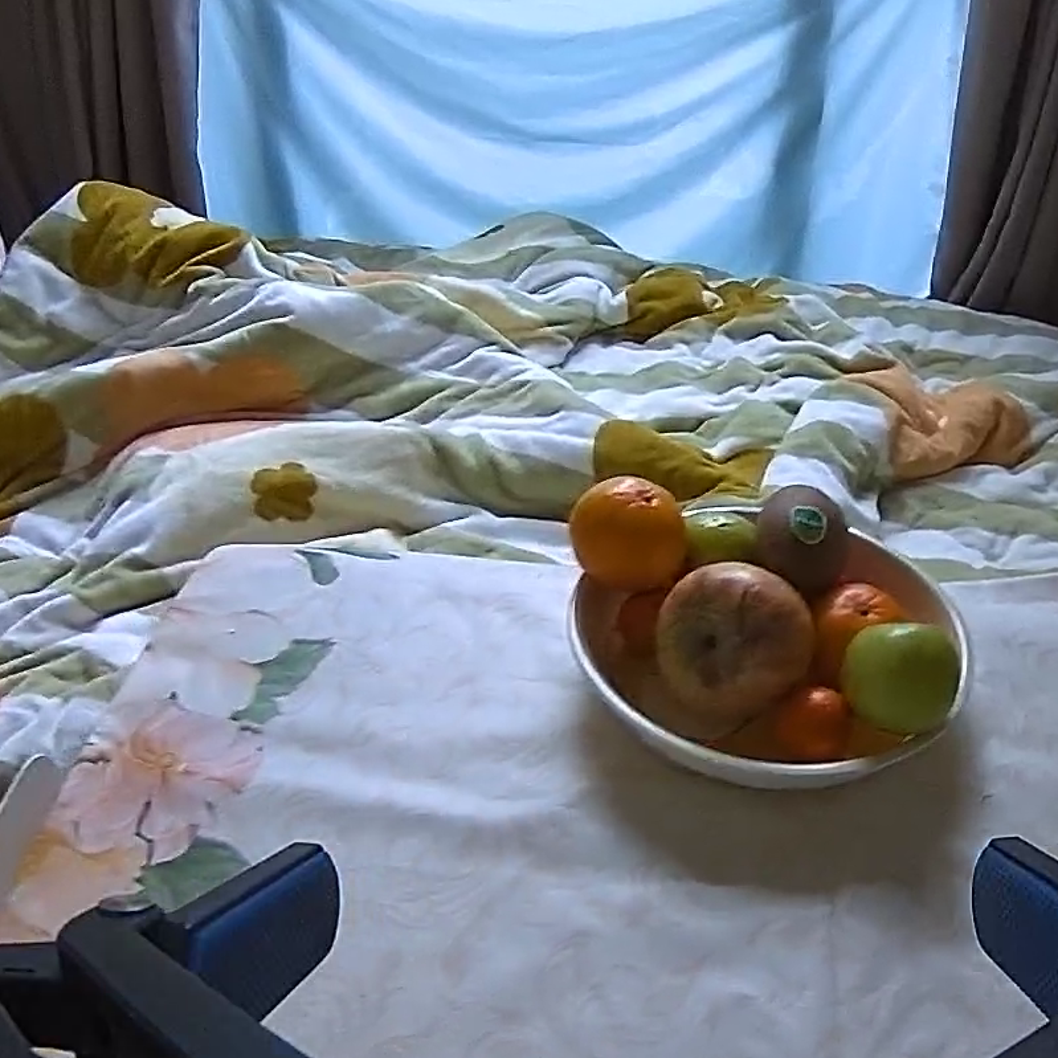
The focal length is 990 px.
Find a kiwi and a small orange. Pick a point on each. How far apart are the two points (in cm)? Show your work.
Kiwi: at (797, 522), depth ≈ 46.8 cm
Small orange: at (628, 522), depth ≈ 46.4 cm
Gap across the image ≈ 8.1 cm
Depth gap = 46.8 − 46.4 = 0.4 cm
Total distance = √(gap across the image² + depth gap²) = √(8.1² + 0.4²) = 8.1 cm
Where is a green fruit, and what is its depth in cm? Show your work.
Pixel: (901, 672)
Edges: (900, 623), (900, 734)
Span in the image = 734 − 623 = 111 px
True span ≈ 4.8 cm
Depth = focal length × true span / span in the image = 990 × 4.8 / 111 = 42.8 cm
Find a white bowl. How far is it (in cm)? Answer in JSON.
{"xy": [591, 624], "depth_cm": 47.3}
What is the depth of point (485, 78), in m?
1.443
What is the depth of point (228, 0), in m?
1.319
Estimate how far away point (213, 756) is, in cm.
42.8
